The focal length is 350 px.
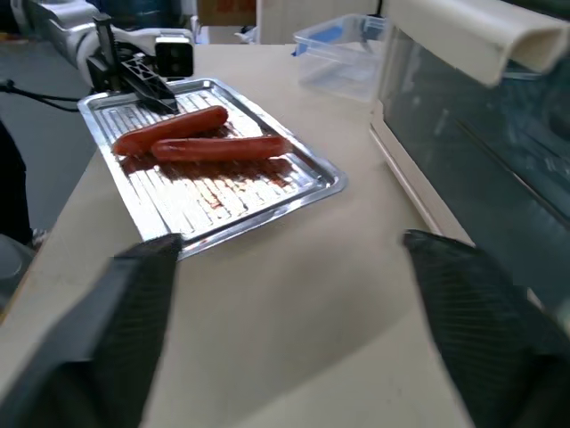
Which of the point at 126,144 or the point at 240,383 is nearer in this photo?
the point at 240,383

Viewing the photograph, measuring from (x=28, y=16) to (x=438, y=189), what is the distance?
0.461m

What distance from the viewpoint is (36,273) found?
0.249m

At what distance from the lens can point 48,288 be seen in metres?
0.242

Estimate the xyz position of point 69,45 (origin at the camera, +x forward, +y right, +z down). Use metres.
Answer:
(0.351, -0.214, -0.170)

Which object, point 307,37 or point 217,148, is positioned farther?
point 307,37

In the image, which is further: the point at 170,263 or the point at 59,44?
the point at 59,44

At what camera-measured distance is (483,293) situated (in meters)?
0.066

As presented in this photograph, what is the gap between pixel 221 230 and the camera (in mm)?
228

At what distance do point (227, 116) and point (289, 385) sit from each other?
0.234m

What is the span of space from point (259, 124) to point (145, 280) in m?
0.290

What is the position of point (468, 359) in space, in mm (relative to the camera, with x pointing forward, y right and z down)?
(69, 37, 29)

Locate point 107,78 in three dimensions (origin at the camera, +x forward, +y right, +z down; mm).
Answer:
(335, -166, -131)

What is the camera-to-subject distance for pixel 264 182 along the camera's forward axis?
0.896 feet

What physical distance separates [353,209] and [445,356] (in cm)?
25.1

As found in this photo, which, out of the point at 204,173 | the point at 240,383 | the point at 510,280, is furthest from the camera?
the point at 204,173

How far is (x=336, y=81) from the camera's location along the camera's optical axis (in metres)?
0.527

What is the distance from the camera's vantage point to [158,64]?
1.184 feet

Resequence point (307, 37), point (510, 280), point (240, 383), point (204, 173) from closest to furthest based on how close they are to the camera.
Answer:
point (510, 280)
point (240, 383)
point (204, 173)
point (307, 37)

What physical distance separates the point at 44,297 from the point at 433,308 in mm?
251

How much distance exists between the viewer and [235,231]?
23.0 centimetres

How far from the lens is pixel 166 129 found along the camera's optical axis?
0.972ft
